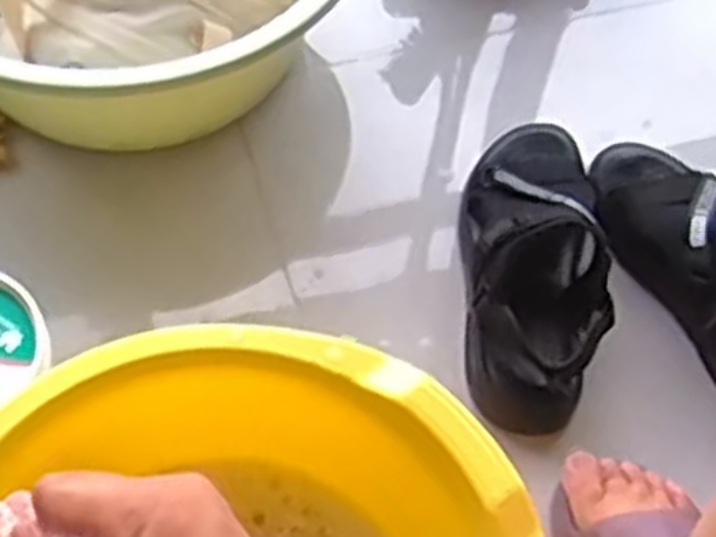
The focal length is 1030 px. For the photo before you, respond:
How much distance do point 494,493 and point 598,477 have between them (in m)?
0.184

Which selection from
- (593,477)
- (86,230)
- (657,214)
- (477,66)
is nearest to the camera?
(593,477)

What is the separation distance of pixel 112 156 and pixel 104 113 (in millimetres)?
46

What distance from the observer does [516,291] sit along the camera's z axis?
0.967 metres

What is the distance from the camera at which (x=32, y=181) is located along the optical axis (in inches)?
38.80

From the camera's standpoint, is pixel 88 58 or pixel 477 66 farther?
pixel 477 66

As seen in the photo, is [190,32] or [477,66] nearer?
[190,32]

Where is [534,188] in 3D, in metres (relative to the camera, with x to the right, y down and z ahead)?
(0.155, -0.073, 0.922)

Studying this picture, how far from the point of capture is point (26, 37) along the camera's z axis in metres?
0.936

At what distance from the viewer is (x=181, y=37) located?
930mm

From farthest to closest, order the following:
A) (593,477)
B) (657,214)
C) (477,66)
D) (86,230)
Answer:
(477,66)
(86,230)
(657,214)
(593,477)

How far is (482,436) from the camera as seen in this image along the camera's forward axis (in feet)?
2.168

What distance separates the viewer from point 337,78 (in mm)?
1297

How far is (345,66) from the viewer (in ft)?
4.228

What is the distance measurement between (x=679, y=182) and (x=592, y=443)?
0.808ft

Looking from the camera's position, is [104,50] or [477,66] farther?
[477,66]

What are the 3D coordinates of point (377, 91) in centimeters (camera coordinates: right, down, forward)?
(2.3, -23.0, 131.6)

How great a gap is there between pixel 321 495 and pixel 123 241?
0.371m

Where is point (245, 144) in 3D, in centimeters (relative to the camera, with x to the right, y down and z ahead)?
(-10.9, -12.0, 97.9)

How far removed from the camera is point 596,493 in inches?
31.14

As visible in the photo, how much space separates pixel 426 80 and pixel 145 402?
711mm

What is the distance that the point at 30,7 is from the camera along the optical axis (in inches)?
37.42

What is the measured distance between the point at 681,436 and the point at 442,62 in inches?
24.01
